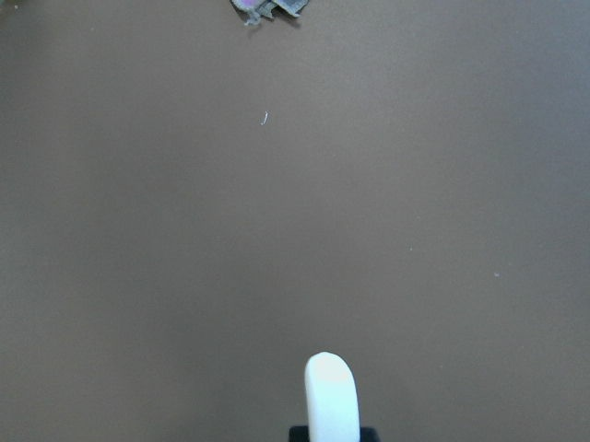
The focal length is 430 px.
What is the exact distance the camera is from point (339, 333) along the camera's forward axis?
29.2 cm

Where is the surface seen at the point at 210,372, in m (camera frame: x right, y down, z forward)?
(-0.061, 0.110, 0.306)

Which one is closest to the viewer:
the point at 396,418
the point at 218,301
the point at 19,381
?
the point at 396,418

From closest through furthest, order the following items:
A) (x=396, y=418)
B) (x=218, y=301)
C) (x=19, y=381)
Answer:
(x=396, y=418), (x=218, y=301), (x=19, y=381)

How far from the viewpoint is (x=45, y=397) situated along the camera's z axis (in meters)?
0.328

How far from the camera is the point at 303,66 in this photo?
324 millimetres

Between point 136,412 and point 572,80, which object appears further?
point 136,412

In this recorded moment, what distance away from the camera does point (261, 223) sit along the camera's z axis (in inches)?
12.34

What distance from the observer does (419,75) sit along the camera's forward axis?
1.002 feet

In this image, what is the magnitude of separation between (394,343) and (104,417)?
0.722ft

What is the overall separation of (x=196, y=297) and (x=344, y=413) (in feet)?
0.677

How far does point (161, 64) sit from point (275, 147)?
0.122 meters

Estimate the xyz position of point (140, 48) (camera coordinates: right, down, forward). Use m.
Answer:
(-0.129, -0.143, 0.355)

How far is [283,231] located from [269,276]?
0.034 meters

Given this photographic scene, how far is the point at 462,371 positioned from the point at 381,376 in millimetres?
52

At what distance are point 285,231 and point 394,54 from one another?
0.152 meters

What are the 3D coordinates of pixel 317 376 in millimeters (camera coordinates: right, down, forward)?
(7, 50, 136)

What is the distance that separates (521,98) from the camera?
29.0cm

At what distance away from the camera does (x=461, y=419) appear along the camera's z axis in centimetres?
27.0

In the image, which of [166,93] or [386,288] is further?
[166,93]

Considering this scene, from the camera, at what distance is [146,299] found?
0.323 meters

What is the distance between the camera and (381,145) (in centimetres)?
30.4
